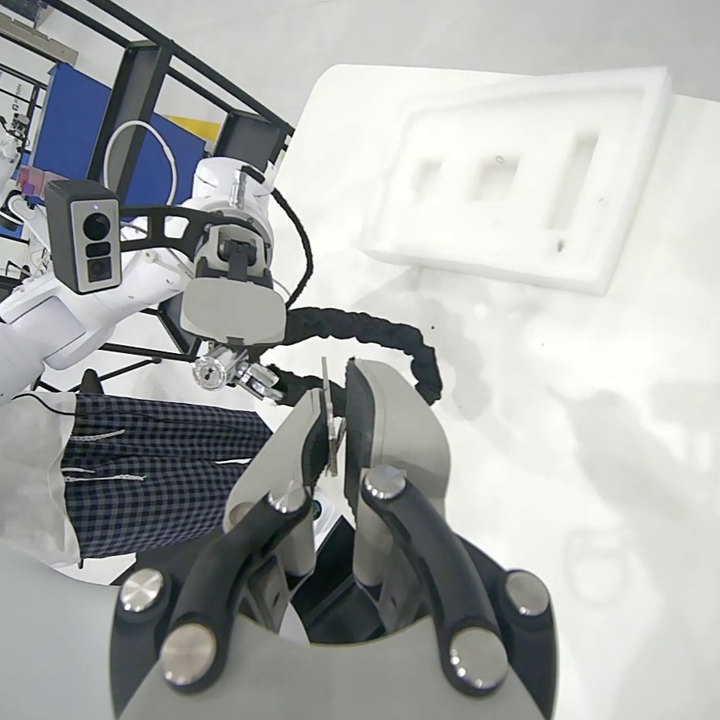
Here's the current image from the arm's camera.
**Question:** width of the white foam tray at [518, 179]? [cm]
**Answer:** 21.4 centimeters wide.

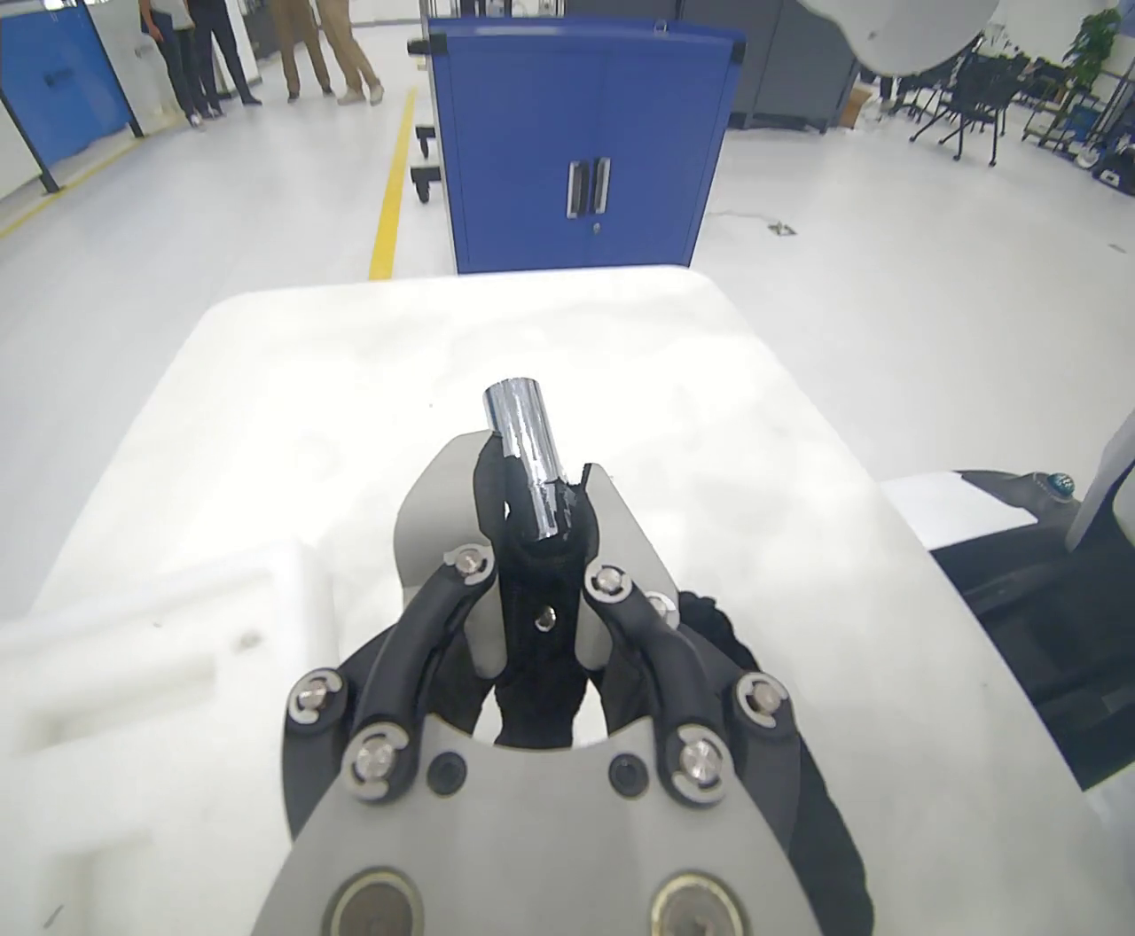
**Question:** width of the cylinder at [514, 404]? [cm]
**Answer:** 1.5 centimeters wide.

